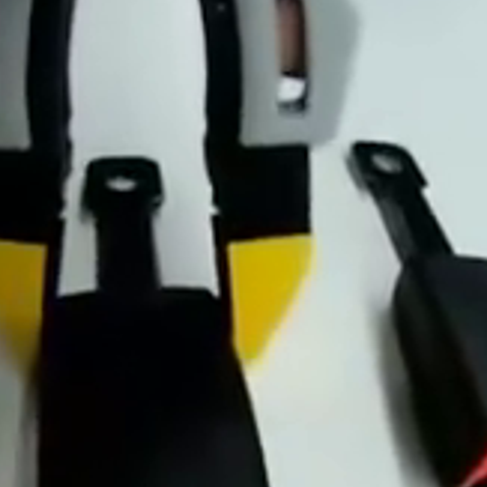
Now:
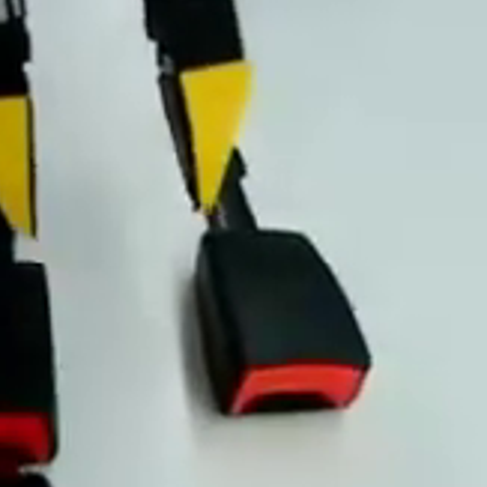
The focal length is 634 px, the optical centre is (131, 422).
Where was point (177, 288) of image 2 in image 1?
[372, 317]
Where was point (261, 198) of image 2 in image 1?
[443, 217]
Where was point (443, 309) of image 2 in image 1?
out of view
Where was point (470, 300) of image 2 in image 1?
out of view
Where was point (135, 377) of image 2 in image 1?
[337, 441]
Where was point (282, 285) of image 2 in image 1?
out of view
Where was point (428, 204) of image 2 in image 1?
out of view
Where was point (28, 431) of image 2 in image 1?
out of view
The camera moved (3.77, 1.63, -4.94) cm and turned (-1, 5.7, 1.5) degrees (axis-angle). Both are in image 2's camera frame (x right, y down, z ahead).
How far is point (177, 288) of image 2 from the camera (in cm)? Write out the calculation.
Match in image 1: (372, 317)
Lens distortion: too large to triangulate
Depth: about 24.3 cm
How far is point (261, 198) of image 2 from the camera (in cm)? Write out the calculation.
Match in image 1: (443, 217)
Lens distortion: too large to triangulate
Depth: about 27.6 cm
